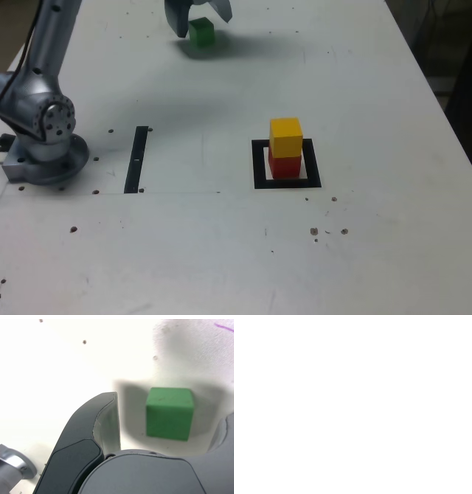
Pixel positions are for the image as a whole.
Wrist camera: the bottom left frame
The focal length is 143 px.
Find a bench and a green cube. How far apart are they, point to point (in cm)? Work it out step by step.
Bench: pixel (54, 362), depth ≈ 18.6 cm
Green cube: pixel (170, 413), depth ≈ 12.7 cm
Gap in the image plane ≈ 14.3 cm
Depth gap = 18.6 − 12.7 = 5.9 cm
Distance = √(gap in the image plane² + depth gap²) = √(14.3² + 5.9²) = 15.5 cm
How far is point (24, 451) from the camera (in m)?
0.339
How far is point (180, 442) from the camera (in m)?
0.184
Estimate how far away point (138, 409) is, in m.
0.181
